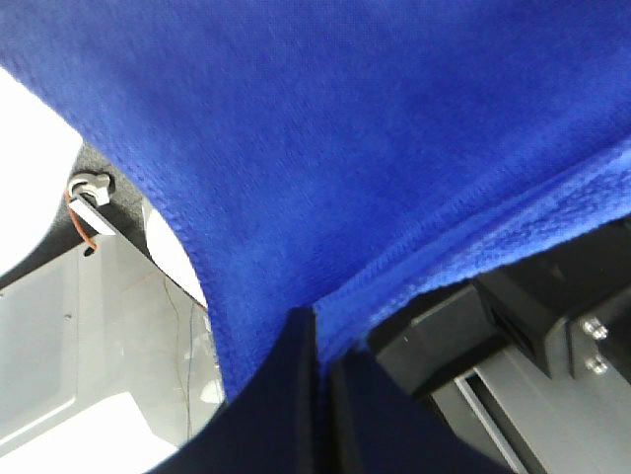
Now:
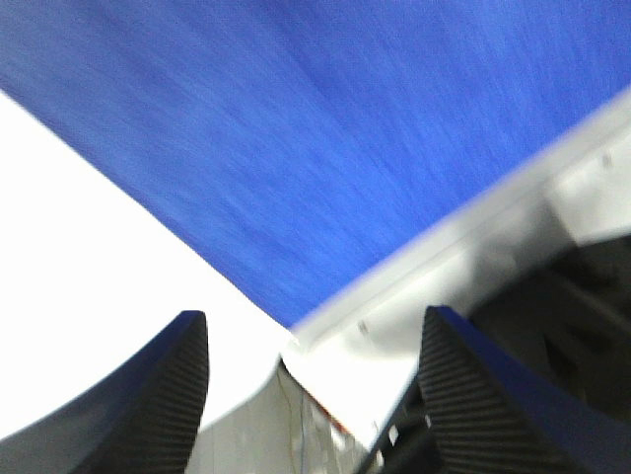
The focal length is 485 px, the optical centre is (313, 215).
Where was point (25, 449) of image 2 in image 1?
on the gripper
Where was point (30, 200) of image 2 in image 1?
out of view
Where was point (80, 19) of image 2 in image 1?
out of view
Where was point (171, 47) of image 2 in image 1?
out of view
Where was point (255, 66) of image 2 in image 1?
out of view
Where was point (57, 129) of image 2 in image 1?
out of view
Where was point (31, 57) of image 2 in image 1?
out of view
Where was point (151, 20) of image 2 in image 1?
out of view
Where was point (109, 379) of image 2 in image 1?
on the gripper
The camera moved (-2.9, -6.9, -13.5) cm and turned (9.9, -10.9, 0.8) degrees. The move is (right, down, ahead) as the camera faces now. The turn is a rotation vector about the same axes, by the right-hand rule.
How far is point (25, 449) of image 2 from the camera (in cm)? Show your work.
In image 1: it moves with the camera, so can't triangulate
Estimated depth ≈ 6.4 cm
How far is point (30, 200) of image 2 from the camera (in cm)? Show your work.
In image 1: out of view, so can't triangulate
Estimated depth ≈ 20.9 cm
